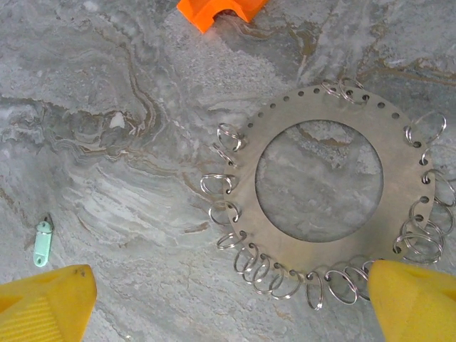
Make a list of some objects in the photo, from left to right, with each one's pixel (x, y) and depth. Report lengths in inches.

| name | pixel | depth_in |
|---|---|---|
| mint green key tag | [44, 233] | 11.8 |
| silver key ring | [220, 204] | 8.8 |
| silver key ring | [226, 129] | 9.2 |
| silver key ring | [229, 179] | 8.7 |
| silver key ring | [243, 234] | 8.2 |
| silver key ring | [248, 266] | 8.0 |
| silver key ring | [276, 283] | 7.6 |
| silver key ring | [310, 276] | 7.2 |
| silver key ring | [328, 85] | 8.0 |
| silver key ring | [341, 82] | 7.9 |
| metal ring plate | [382, 124] | 7.2 |
| silver key ring | [408, 130] | 6.9 |
| silver key ring | [425, 179] | 6.5 |
| silver key ring | [437, 256] | 6.2 |

